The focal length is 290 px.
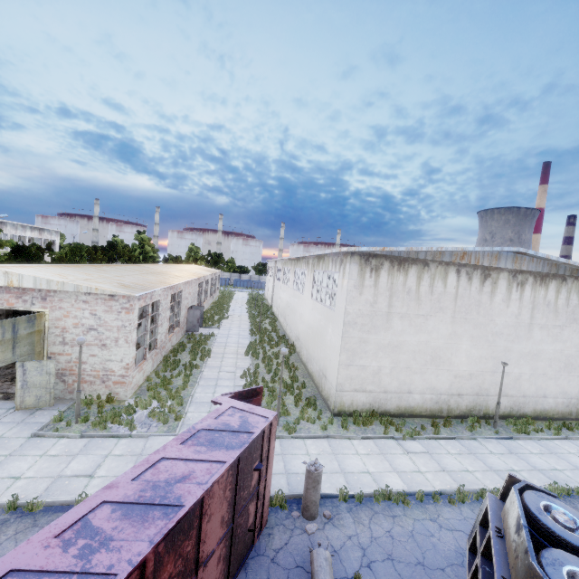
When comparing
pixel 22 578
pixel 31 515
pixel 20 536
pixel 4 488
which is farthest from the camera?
pixel 4 488

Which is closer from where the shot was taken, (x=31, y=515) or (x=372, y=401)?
(x=31, y=515)

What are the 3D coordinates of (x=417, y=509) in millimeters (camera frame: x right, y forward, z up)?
(3904, 8828, -6718)

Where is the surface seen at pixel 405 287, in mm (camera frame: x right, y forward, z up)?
(5612, 13977, 109)

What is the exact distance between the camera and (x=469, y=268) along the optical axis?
47.3 feet

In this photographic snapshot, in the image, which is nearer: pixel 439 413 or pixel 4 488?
pixel 4 488

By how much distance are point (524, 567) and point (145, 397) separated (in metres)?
14.4

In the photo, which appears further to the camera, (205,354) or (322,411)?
(205,354)

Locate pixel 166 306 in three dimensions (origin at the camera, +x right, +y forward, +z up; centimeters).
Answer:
(-822, 1942, -112)

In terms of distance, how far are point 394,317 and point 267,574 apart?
419 inches

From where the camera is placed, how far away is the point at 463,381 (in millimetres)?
14922

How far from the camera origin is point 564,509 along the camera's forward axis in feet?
19.0

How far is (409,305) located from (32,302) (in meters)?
17.2

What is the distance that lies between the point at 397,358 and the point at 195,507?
1178cm

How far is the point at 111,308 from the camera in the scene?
13.2 m

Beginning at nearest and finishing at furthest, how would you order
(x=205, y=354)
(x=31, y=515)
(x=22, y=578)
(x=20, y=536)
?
(x=22, y=578)
(x=20, y=536)
(x=31, y=515)
(x=205, y=354)

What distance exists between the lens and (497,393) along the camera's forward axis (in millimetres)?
15281

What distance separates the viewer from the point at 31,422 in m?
11.3

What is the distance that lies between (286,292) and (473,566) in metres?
27.3

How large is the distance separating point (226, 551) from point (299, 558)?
2.25 metres

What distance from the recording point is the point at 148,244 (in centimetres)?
6059

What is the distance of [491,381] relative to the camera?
597 inches

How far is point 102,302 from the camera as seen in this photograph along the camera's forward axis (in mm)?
13125
